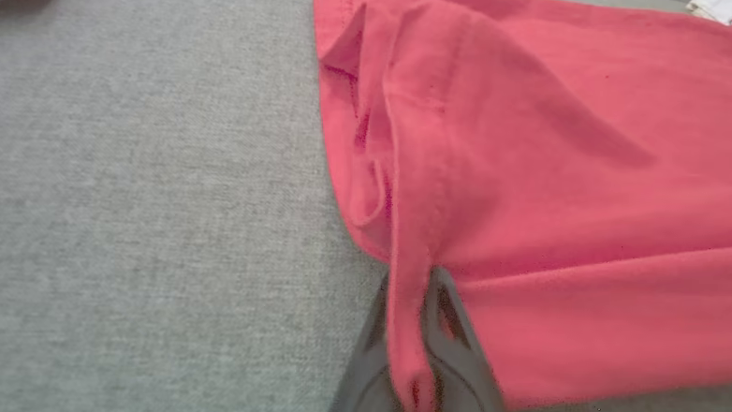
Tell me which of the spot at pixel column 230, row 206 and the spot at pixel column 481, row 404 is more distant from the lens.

spot at pixel column 230, row 206

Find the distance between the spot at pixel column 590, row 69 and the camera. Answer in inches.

8.4

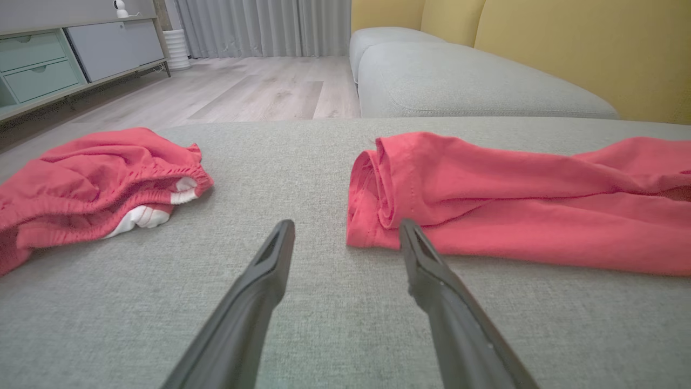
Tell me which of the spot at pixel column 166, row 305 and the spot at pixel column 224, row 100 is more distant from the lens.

spot at pixel column 224, row 100

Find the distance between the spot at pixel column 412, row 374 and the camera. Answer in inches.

4.9

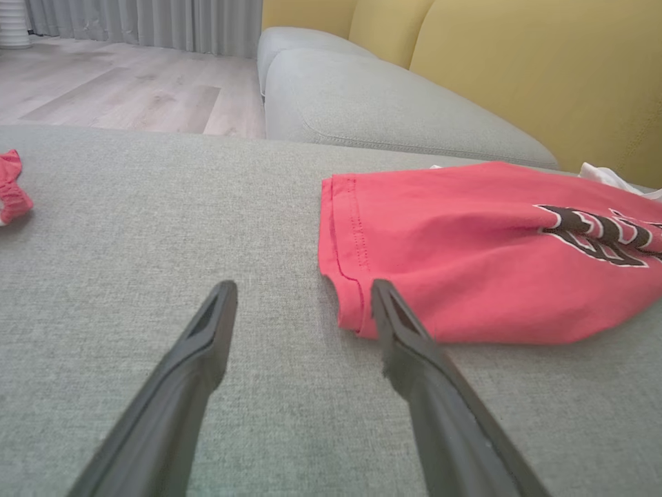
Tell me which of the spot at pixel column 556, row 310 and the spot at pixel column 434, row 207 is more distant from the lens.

spot at pixel column 434, row 207

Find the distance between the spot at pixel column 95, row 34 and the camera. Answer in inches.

112.8

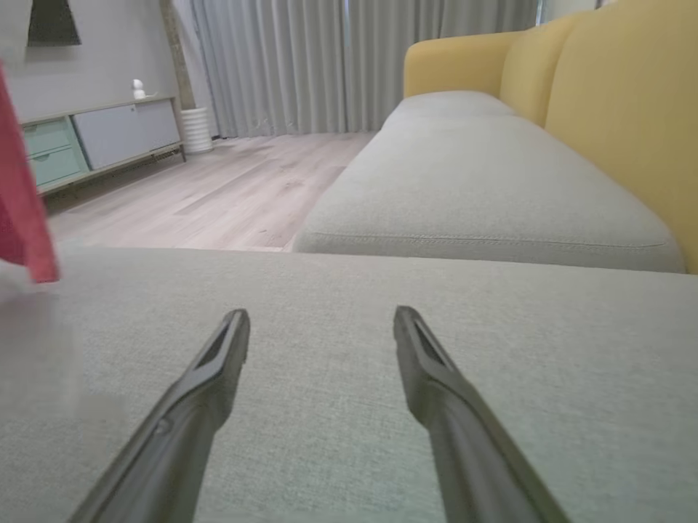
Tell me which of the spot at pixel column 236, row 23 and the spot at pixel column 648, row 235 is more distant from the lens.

spot at pixel column 236, row 23

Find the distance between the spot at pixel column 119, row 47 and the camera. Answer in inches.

100.8

